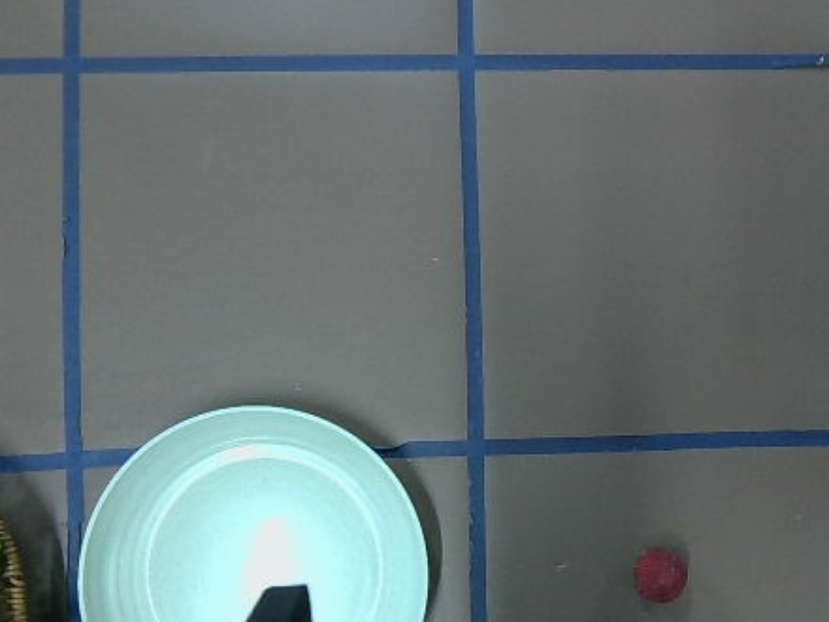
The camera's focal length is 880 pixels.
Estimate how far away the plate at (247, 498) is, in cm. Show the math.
Physical size ≈ 19.3 cm
Edge pixels: (88, 527), (424, 606)
Size in the image = √((424 − 88)² + (606 − 527)²) = 345 px
Depth = focal length × physical size ÷ size in the image = 880 × 19.3 ÷ 345 = 49.2 cm
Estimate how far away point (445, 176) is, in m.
0.530
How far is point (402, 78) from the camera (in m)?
0.530
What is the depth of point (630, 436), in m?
0.532
